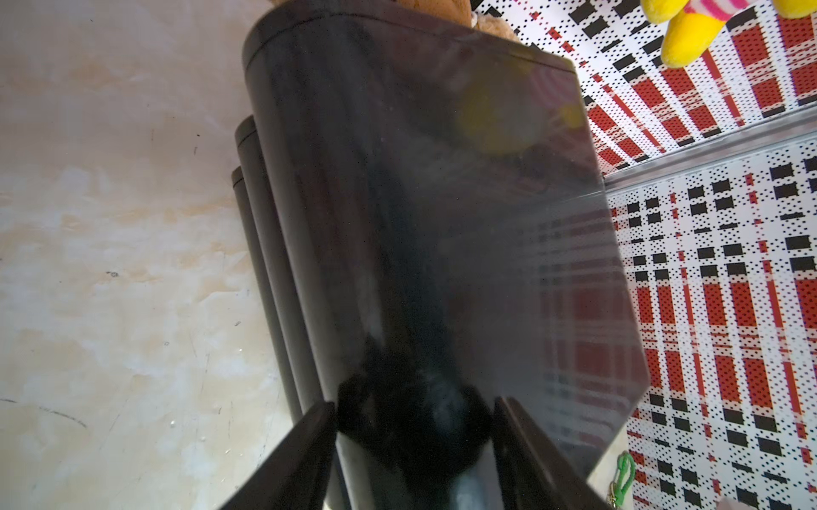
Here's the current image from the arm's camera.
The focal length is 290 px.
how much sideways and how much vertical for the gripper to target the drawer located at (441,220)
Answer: Right 1.1 centimeters / up 5.1 centimeters
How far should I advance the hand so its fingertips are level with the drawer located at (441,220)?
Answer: About 3.5 centimeters
